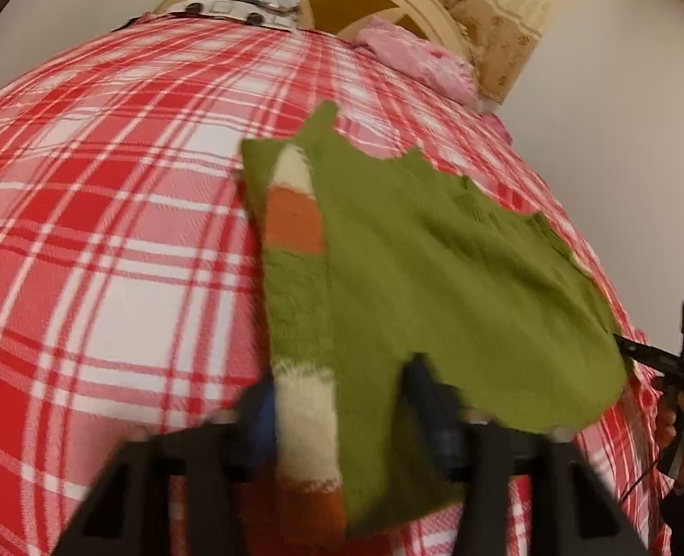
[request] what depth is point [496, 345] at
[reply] 14.8 cm
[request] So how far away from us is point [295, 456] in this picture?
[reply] 8.2 cm
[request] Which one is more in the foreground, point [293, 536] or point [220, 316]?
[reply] Point [293, 536]
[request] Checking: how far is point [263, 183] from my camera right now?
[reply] 15.8 cm
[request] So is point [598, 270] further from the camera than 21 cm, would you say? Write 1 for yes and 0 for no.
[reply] 1
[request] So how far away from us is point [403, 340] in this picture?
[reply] 12.9 cm
